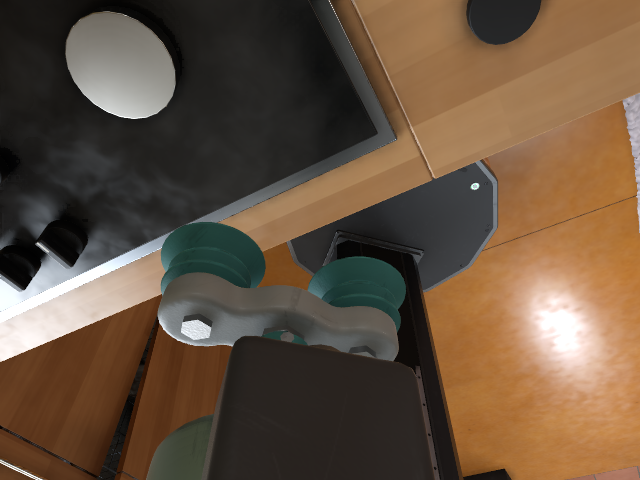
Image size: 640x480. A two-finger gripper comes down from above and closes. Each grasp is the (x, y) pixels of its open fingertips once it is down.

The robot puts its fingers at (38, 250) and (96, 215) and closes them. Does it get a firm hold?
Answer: Yes

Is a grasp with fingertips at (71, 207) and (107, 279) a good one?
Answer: No

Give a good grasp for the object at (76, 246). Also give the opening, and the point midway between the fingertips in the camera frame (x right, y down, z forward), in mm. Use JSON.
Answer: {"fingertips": [[31, 207], [102, 261]], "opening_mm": 66, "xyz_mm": [-198, -3, 370]}

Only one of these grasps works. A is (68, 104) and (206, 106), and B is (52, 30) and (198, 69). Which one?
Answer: B

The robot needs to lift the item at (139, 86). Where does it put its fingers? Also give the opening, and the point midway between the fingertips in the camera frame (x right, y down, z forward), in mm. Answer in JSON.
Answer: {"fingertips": [[62, 4], [182, 113]], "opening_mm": 86, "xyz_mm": [-117, -107, 285]}

